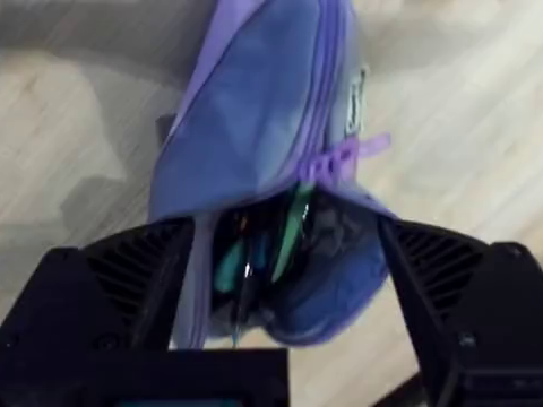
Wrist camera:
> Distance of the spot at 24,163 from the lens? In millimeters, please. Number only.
238
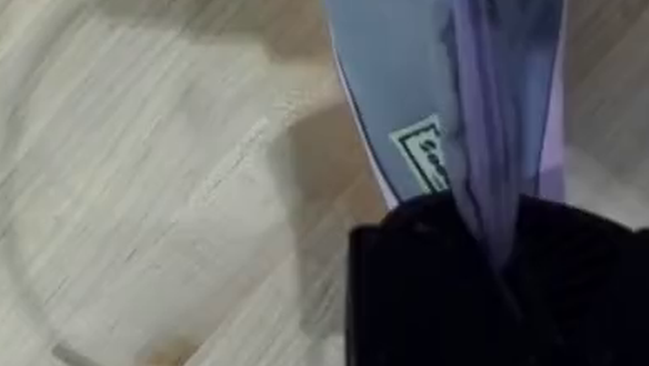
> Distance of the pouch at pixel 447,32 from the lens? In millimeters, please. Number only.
170
